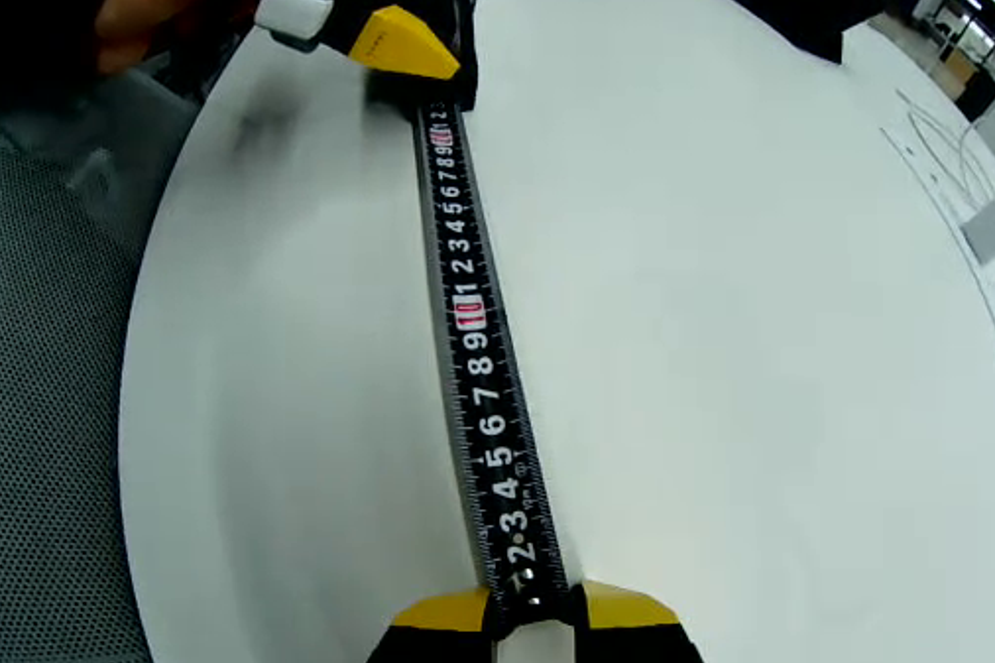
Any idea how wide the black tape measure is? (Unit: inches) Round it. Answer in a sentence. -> The real-world width of the black tape measure is close to 1 inch.
